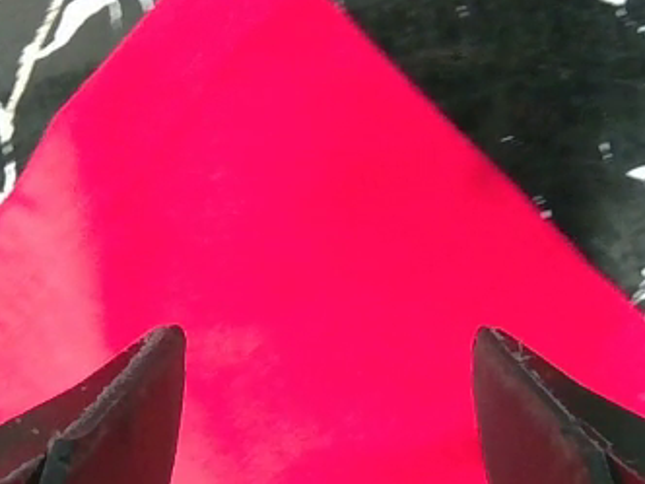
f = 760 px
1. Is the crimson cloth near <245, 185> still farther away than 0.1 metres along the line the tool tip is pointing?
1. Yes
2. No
2. No
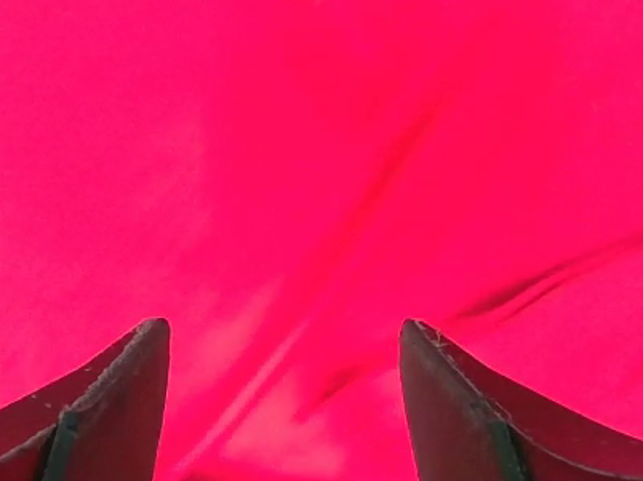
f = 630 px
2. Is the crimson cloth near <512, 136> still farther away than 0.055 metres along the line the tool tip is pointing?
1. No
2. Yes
2. Yes
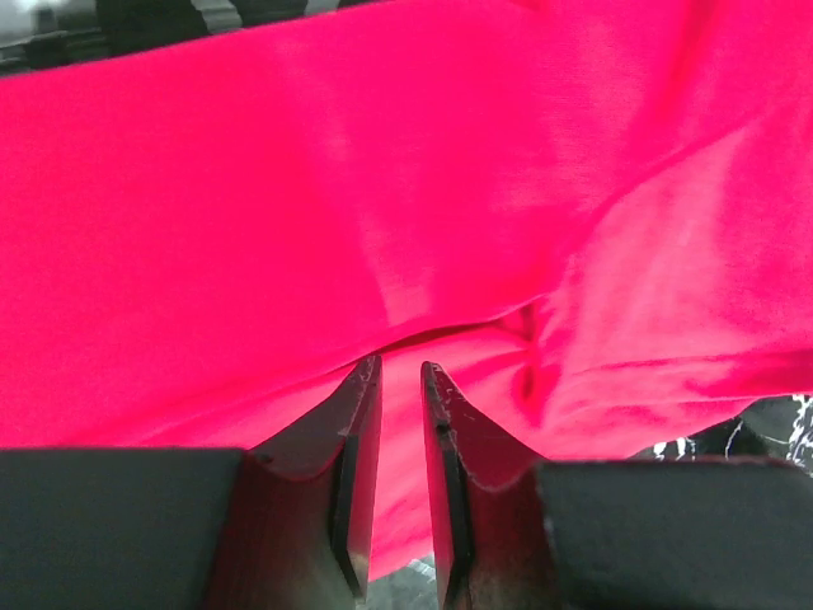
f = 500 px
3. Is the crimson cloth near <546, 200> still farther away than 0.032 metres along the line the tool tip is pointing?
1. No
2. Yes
2. Yes
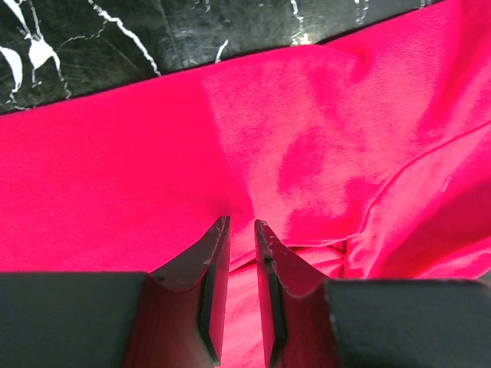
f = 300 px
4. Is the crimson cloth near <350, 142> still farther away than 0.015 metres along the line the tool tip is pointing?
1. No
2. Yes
2. Yes
